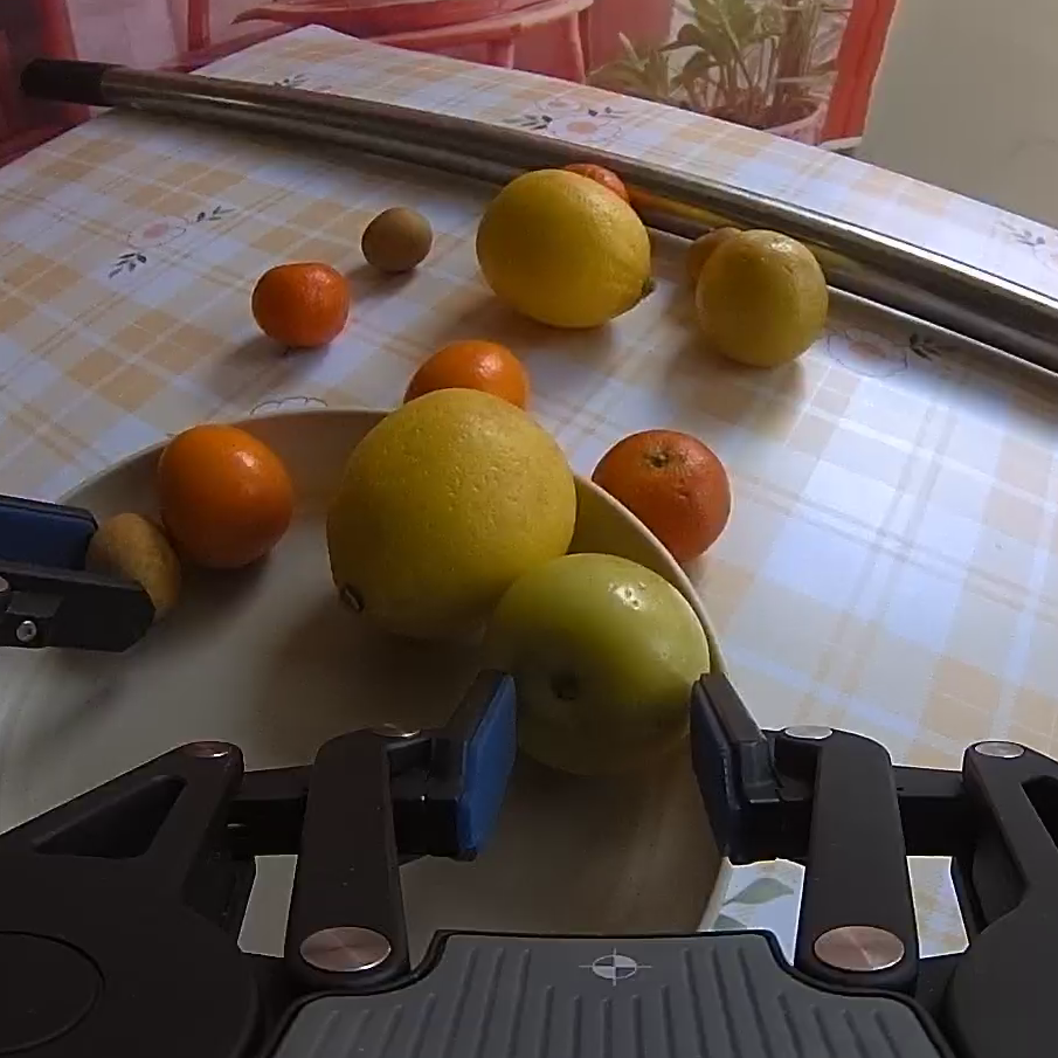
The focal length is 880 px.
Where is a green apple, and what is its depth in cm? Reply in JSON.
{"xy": [604, 666], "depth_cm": 15.0}
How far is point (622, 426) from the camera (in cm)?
28.1
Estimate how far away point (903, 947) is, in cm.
5.8
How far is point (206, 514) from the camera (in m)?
0.203
